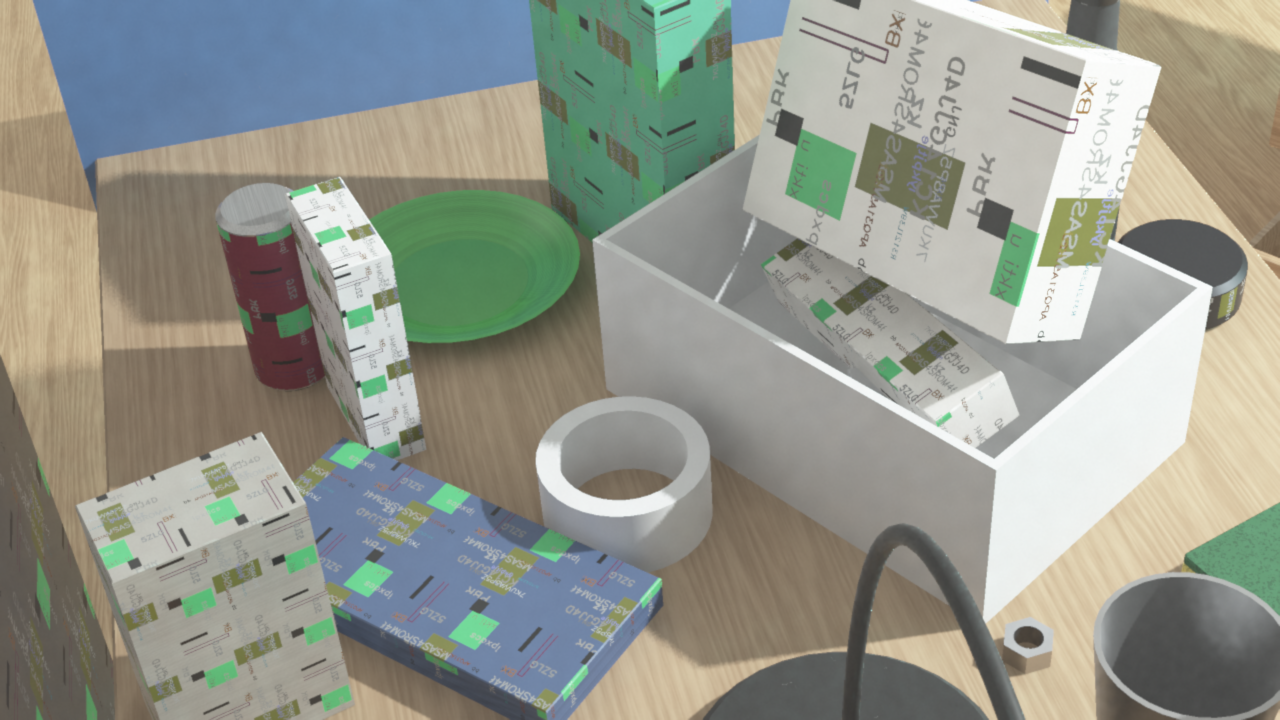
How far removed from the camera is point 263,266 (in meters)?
1.15

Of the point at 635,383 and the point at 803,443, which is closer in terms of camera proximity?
the point at 803,443

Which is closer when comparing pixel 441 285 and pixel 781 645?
pixel 781 645

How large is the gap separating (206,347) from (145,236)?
14.7 centimetres

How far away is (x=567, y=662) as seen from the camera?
1.00m

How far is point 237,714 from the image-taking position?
0.98 m

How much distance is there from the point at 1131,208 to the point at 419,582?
58.9 cm

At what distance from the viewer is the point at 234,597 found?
3.049 ft

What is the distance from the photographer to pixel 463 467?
3.799 feet

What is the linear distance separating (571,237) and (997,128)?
378 millimetres

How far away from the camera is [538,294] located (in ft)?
4.16

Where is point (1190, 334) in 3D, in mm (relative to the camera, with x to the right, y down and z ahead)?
(314, -15, 1068)

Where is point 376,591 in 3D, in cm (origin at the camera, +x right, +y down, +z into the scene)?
(-14.8, 13.0, 105.1)

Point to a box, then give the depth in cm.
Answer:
[220,590], 92.2 cm

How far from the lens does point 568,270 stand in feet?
4.18

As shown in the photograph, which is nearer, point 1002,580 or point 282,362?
point 1002,580

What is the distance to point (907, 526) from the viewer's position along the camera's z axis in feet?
2.37

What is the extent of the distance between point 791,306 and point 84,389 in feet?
4.33
